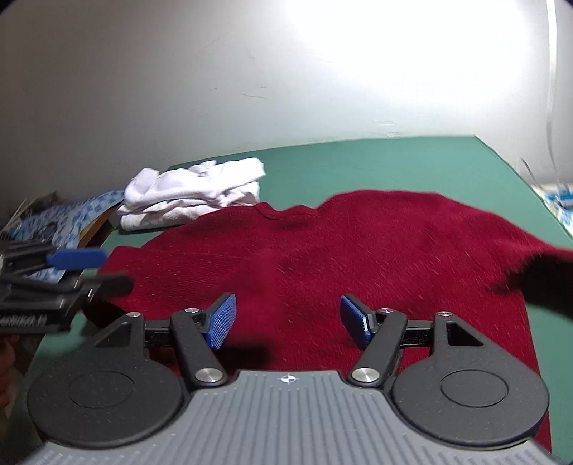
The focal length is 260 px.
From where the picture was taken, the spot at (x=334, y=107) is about 53 centimetres away.
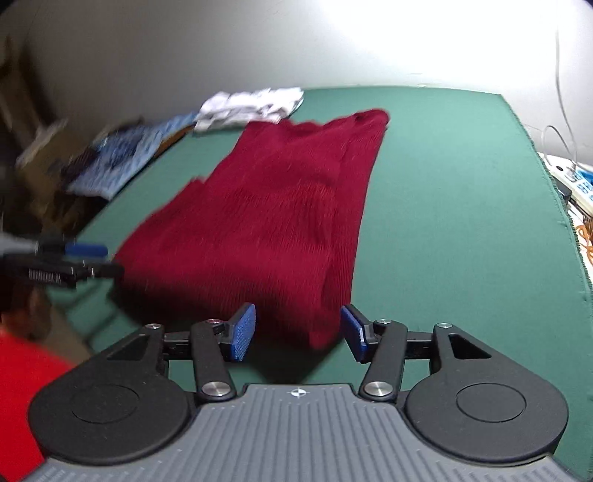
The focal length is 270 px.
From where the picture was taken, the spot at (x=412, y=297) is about 21 centimetres away.
